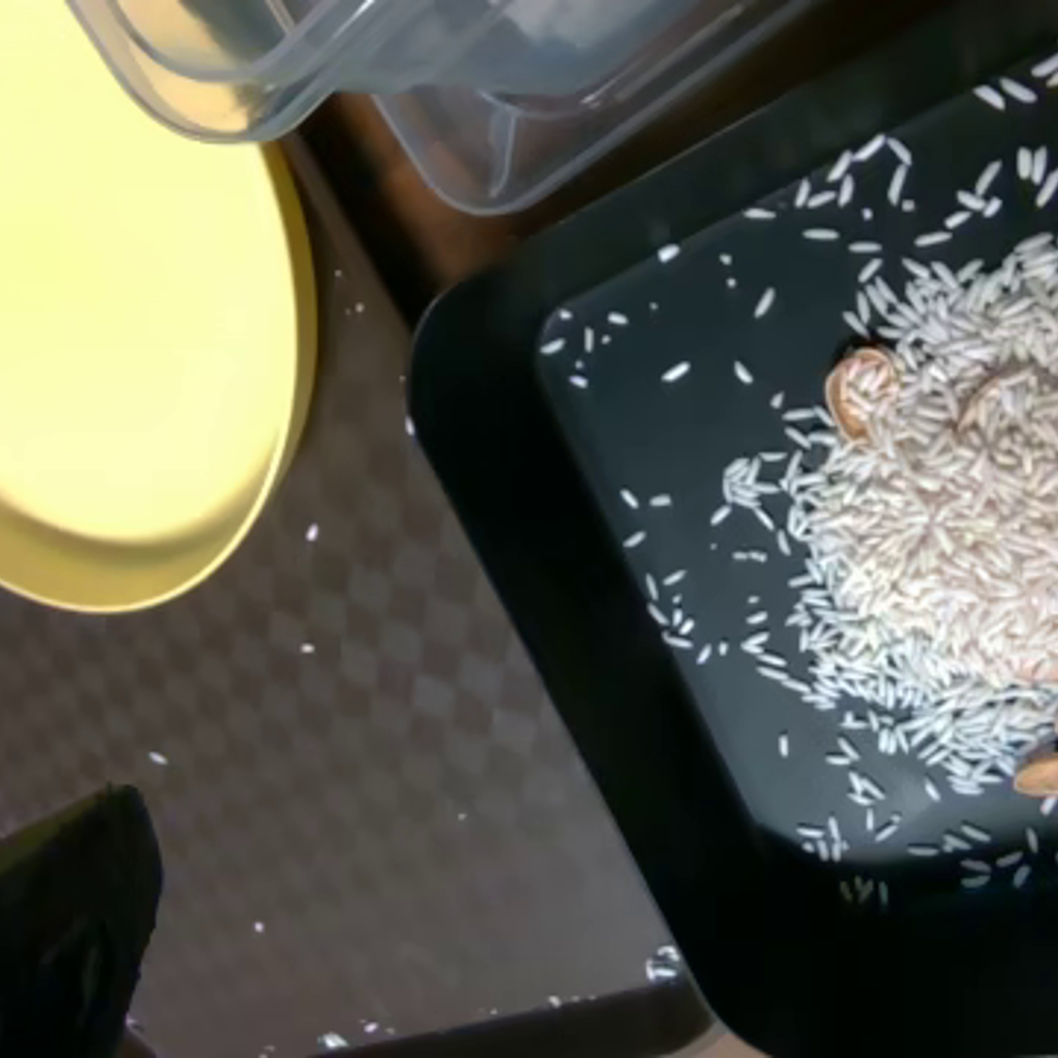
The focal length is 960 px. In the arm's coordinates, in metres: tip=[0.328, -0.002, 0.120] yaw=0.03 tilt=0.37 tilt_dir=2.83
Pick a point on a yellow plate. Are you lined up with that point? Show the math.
Yellow plate: pixel (45, 260)
Where the gripper would land: (816, 519)
Gap right in the image ≈ -0.219 m
Gap up in the image ≈ 0.052 m
Image right, in the arm's axes = (cos(yaw), sin(yaw)) = (cos(0.03), sin(0.03)) = (1.000, 0.030)
Image up, in the arm's axes = (-sin(yaw), cos(yaw)) = (-0.030, 1.000)
Move = gap right × image right + gap up × image up = -0.219 × (1.000, 0.030) + 0.052 × (-0.030, 1.000) = (-0.221, 0.045) m
Target = tip + move = (0.328, -0.002) + (-0.221, 0.045) = (0.107, 0.043) m
Length of the move = √((-0.221)² + 0.045²) = 0.226 m
Lined up (within 0.02 m)? 0.226 ≥ 0.02, so no
